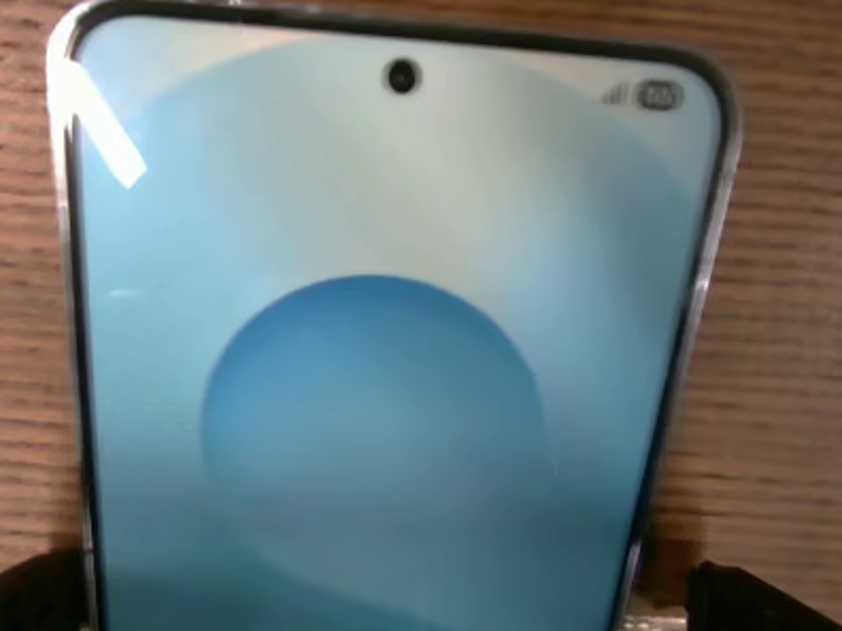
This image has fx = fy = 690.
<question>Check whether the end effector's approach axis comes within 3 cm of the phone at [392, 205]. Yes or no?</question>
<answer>no</answer>
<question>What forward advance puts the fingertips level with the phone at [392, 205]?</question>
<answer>roughly 0.3 in</answer>
